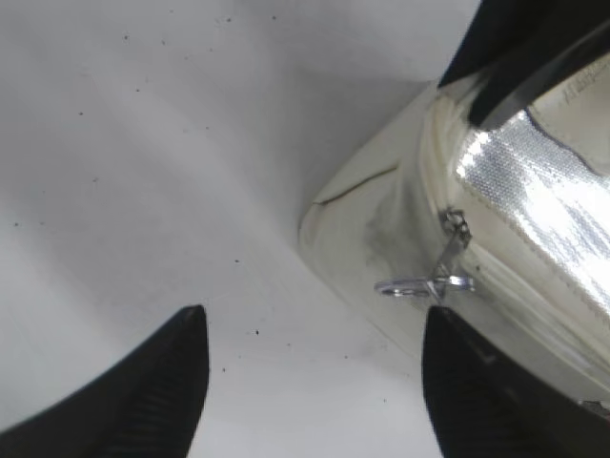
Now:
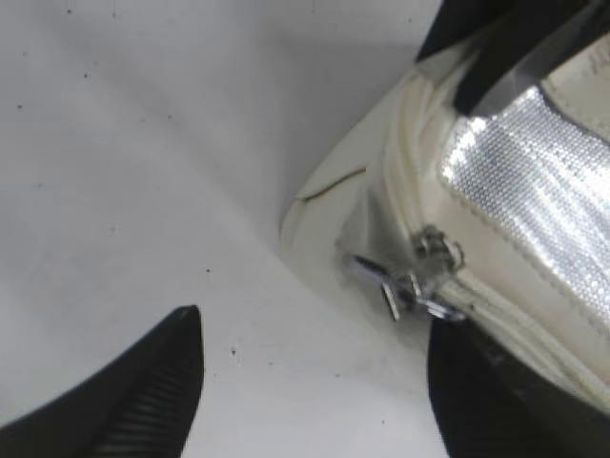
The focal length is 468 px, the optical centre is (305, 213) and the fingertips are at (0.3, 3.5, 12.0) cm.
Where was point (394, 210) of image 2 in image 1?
[427, 192]
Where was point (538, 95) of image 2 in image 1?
[526, 117]
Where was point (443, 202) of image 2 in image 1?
[458, 191]
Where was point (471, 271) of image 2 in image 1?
[476, 243]
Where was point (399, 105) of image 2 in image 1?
[431, 115]
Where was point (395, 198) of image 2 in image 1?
[427, 183]
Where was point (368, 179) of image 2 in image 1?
[403, 171]
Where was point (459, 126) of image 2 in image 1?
[469, 136]
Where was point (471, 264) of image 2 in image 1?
[476, 238]
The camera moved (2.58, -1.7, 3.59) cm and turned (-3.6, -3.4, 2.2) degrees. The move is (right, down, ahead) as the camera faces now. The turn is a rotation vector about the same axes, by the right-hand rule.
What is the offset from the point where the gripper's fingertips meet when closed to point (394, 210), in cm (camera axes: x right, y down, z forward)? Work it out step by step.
Same point in image 1: (427, 192)
Lens distortion: small
With the camera's turn undone = (427, 192) rotated by (3.6, 3.4, -2.2) degrees = (456, 156)
Shift in x = 456 − 394 = 62 px
Pixels from centre = 456 − 305 = 151 px
Depth = (focal length × move right − pixels from centre × move ahead) ÷ shift = (468 × 2.58 − 151 × 3.59) ÷ 62 = (1207.44 − 542.09) ÷ 62 = 665.35 ÷ 62 = 10.7 cm
Right of the camera = (x − centre x) × depth ÷ focal length = (394 − 305) × 10.7 ÷ 468 = 2.0 cm
Down from the camera = (y − centre y) × depth ÷ focal length = (210 − 213) × 10.7 ÷ 468 = -0.1 cm
From the fingertips = (right, down, depth) − fingertips = (2.0, -0.1, 10.7) − (0.3, 3.5, 12.0) = (1.7, -3.6, -1.3) cm
Between the fingers? no
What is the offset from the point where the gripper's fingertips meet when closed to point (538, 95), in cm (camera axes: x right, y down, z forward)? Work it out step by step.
Same point in image 1: (526, 117)
Lens distortion: small
With the camera's turn undone = (526, 117) rotated by (3.6, 3.4, -2.2) degrees = (560, 73)
Shift in x = 560 − 538 = 22 px
Pixels from centre = 560 − 305 = 255 px
Depth = (focal length × move right − pixels from centre × move ahead) ÷ shift = (468 × 2.58 − 255 × 3.59) ÷ 22 = (1207.44 − 915.45) ÷ 22 = 291.99 ÷ 22 = 13.3 cm
Right of the camera = (x − centre x) × depth ÷ focal length = (538 − 305) × 13.3 ÷ 468 = 6.6 cm
Down from the camera = (y − centre y) × depth ÷ focal length = (95 − 213) × 13.3 ÷ 468 = -3.4 cm
From the fingertips = (right, down, depth) − fingertips = (6.6, -3.4, 13.3) − (0.3, 3.5, 12.0) = (6.3, -6.9, 1.3) cm
Between the fingers? no
